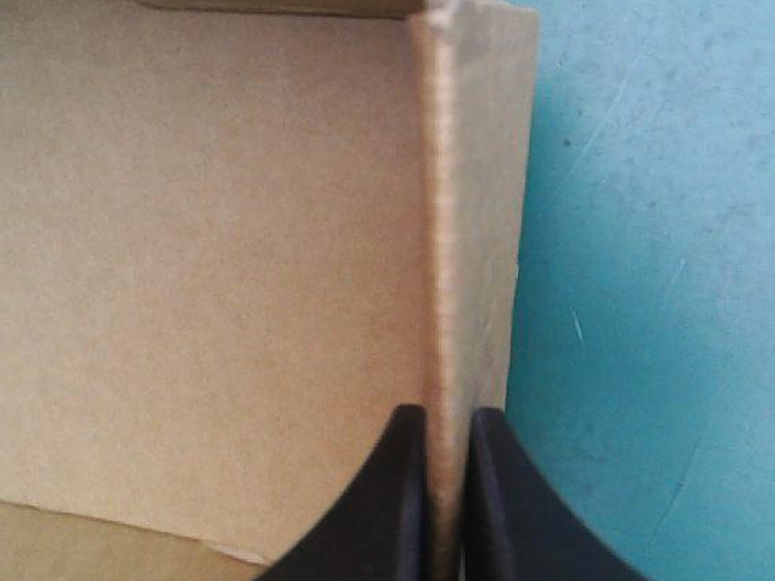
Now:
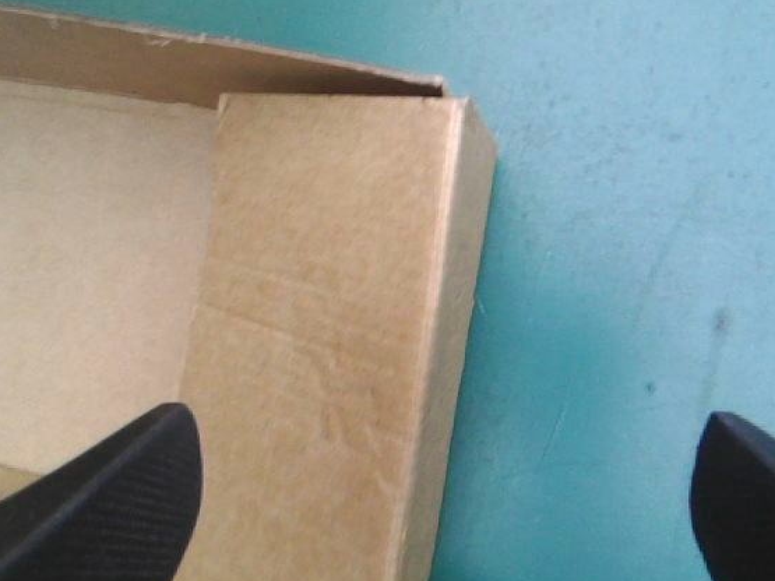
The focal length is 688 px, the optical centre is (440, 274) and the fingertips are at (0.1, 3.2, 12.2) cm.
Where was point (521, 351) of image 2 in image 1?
[629, 399]
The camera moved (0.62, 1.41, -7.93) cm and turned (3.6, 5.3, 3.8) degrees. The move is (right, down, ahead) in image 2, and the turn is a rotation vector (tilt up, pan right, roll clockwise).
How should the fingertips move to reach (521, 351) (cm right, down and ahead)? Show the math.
Match in image 1: (629, 399)
Lens distortion: small
With the camera's turn undone = (629, 399) rotated by (-3.6, -5.3, -3.8) degrees = (573, 430)
Shift in y = 430 - 351 = 79 px
Pixels from centre = 430 - 274 = 156 px
Depth = (focal length * move down - pixels from centre * move ahead) / shift = (688 * 1.41 - 156 * (-7.93)) / 79 = (970.08 - (-1237.08)) / 79 = 2207.16 / 79 = 27.9 cm
Right of the camera = (x - centre x) * depth / focal length = (521 - 440) * 27.9 / 688 = 3.3 cm
Down from the camera = (y - centre y) * depth / focal length = (351 - 274) * 27.9 / 688 = 3.1 cm
From the fingertips = (right, down, depth) - fingertips = (3.3, 3.1, 27.9) - (0.1, 3.2, 12.2) = (3.2, -0.1, 15.7) cm
Would closing now pinch that exact spot? no
